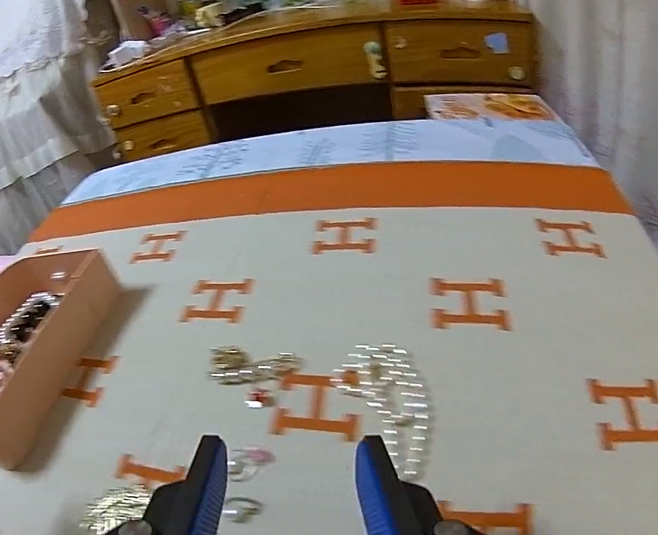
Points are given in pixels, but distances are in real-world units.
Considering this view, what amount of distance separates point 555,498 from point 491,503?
0.105 feet

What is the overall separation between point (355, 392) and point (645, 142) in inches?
20.06

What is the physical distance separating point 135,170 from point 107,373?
0.374 metres

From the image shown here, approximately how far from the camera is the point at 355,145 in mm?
469

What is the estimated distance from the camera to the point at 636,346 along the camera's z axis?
0.215m

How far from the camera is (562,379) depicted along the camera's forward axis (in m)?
0.211

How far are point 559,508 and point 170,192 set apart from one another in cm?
46.5

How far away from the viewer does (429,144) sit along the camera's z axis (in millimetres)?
444

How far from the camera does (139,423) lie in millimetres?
235

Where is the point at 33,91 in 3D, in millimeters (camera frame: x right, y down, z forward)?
(-886, -588, 1062)

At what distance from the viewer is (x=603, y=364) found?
0.212 meters

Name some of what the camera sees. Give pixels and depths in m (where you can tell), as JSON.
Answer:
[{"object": "tray", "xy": [52, 370], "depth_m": 0.256}, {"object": "pearl necklace", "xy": [396, 392]}]

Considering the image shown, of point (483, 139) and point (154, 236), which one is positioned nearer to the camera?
point (154, 236)

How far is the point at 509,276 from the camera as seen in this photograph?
0.278 metres

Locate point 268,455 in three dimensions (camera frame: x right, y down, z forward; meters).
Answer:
(-0.030, 0.095, 0.207)

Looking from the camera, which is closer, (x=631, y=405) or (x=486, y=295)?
(x=631, y=405)

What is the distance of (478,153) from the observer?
0.416 m

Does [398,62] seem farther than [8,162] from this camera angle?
No
